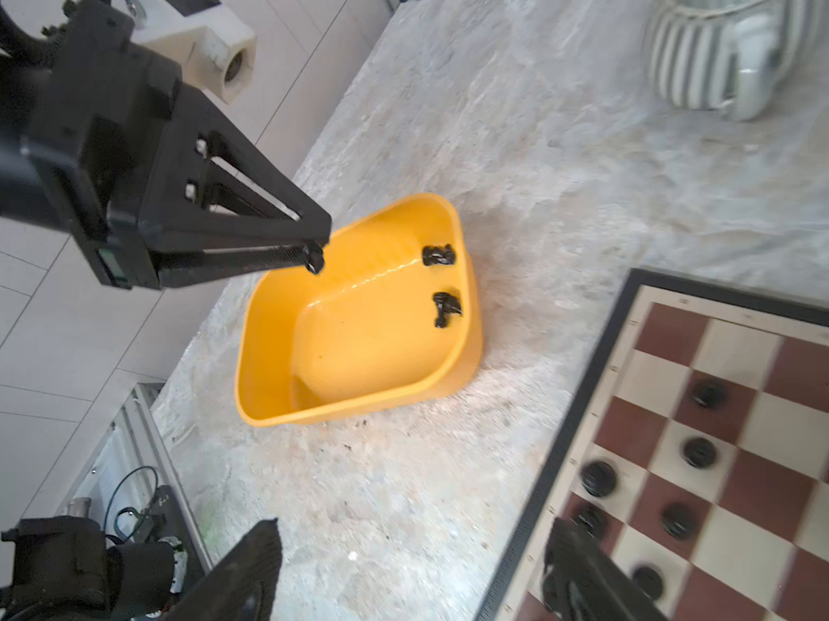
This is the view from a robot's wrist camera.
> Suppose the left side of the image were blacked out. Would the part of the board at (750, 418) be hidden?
no
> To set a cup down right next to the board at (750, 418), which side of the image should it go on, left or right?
right
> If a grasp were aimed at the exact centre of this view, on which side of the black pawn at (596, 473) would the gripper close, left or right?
left
